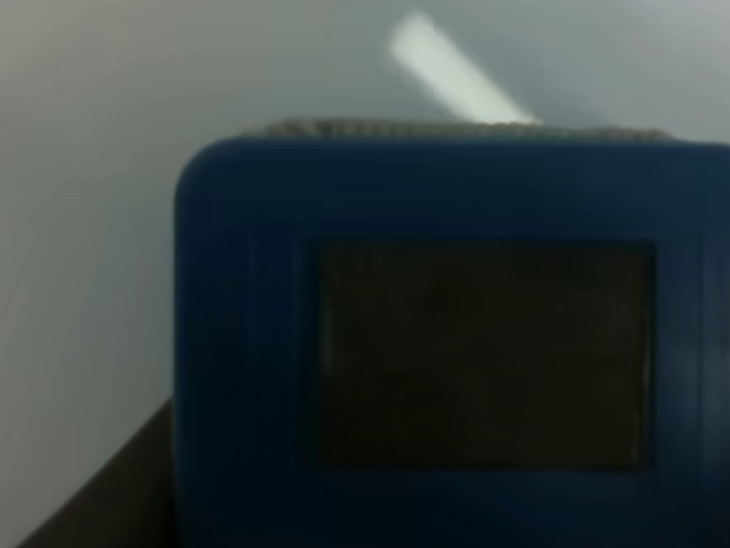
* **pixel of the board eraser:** (477, 364)
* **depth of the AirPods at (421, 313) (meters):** can't see any AirPods
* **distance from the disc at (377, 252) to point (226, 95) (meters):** not visible
